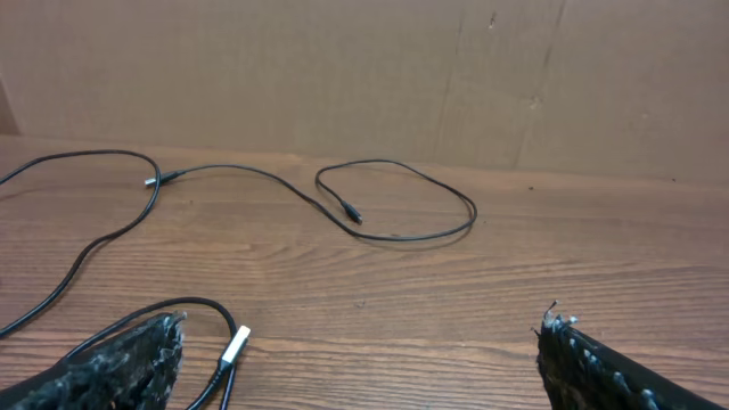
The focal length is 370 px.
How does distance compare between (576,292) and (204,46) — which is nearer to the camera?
(576,292)

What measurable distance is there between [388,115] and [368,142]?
0.184ft

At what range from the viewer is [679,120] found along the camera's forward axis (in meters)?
0.622

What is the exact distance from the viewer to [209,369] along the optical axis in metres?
0.267

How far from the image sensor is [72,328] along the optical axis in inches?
11.21

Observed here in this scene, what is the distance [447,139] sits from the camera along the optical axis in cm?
61.9

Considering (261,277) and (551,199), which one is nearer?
(261,277)

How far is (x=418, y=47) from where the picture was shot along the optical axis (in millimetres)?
548

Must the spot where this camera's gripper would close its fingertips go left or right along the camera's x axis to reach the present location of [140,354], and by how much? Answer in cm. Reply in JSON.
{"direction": "left", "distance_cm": 4.8}

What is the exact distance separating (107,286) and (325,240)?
0.207 meters

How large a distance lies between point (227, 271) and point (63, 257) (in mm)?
157

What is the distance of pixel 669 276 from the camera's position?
41.3 centimetres

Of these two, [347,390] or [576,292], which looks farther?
[576,292]

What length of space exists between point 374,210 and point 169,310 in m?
0.259

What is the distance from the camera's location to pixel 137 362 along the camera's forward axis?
0.255 feet

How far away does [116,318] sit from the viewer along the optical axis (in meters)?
0.297

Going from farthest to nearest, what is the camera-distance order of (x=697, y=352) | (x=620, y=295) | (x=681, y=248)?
(x=681, y=248) > (x=620, y=295) > (x=697, y=352)

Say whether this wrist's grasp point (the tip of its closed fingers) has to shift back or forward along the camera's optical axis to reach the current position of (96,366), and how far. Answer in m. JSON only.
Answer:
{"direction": "back", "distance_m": 0.029}

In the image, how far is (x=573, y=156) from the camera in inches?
25.40

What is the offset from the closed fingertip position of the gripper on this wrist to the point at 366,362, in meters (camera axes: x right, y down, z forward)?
(0.001, 0.087, 0.188)

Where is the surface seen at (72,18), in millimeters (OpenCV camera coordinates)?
(-408, -260, 510)

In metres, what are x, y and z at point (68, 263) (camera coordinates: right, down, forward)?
(-0.280, 0.055, 0.346)

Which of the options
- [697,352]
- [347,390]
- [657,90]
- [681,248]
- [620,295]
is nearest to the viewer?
[347,390]

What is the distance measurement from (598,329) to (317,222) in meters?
0.307

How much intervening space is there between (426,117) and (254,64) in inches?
10.93

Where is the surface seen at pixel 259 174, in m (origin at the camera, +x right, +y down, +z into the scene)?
(-0.155, -0.045, 0.539)

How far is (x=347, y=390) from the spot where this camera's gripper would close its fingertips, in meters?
0.194
